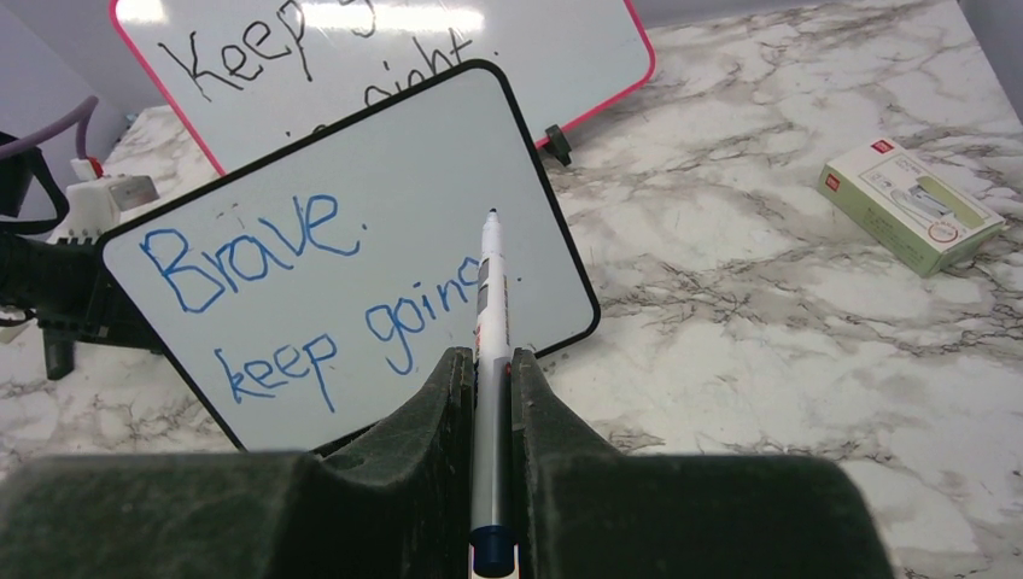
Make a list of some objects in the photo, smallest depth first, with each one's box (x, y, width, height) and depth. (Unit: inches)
- whiteboard with black frame: [100, 62, 500, 388]; 14.4 in
- green and white box: [818, 139, 187, 137]; 14.5 in
- whiteboard with pink frame: [110, 0, 545, 174]; 18.5 in

